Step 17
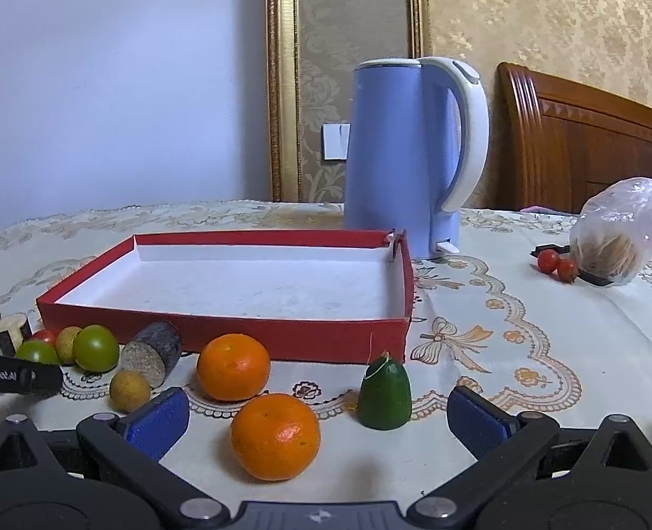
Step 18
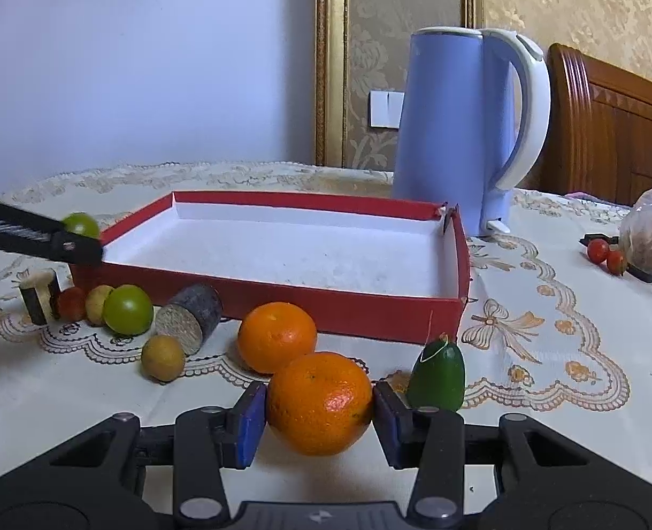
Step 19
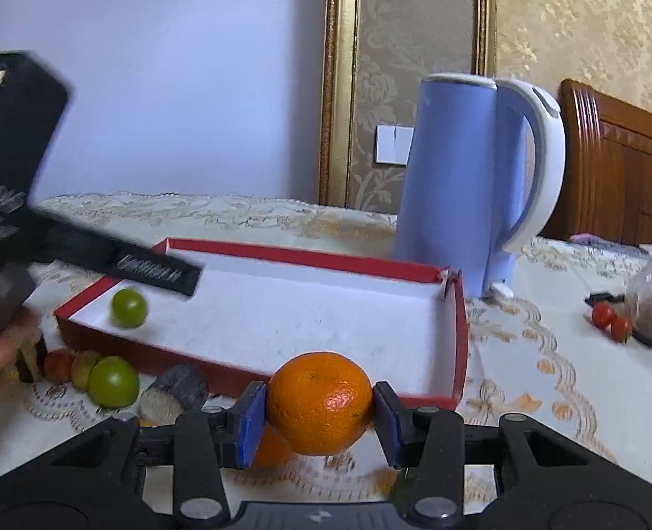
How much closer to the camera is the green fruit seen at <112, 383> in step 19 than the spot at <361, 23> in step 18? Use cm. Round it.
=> 61 cm
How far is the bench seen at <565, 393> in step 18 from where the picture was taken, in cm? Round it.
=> ~20 cm
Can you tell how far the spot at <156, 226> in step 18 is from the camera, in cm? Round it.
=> ~42 cm
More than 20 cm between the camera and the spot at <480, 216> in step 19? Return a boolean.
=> true
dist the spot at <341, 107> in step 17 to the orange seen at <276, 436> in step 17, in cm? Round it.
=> ~91 cm
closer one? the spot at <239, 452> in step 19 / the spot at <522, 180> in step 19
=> the spot at <239, 452> in step 19
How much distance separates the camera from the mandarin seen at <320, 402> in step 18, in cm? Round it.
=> ~12 cm
